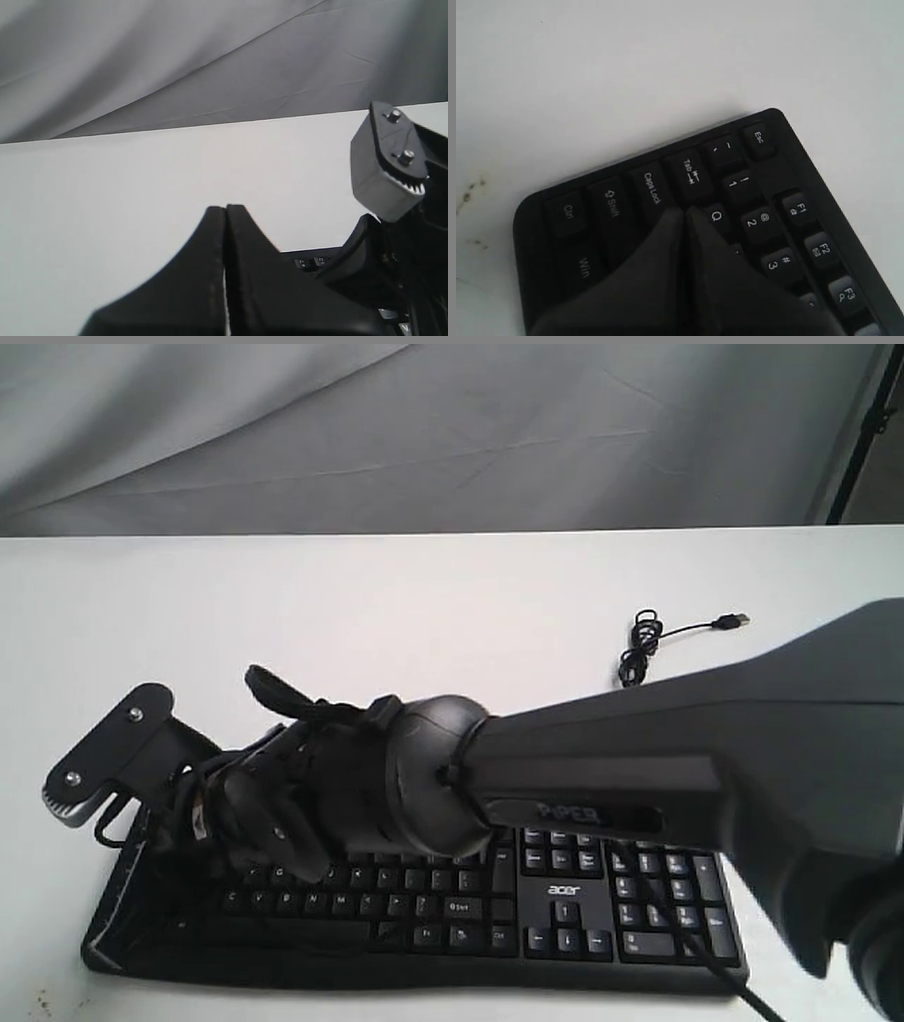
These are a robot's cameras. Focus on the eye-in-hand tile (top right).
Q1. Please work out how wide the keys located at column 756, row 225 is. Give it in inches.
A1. Roughly 0.5 in

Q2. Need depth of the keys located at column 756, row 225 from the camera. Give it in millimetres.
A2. Roughly 151 mm

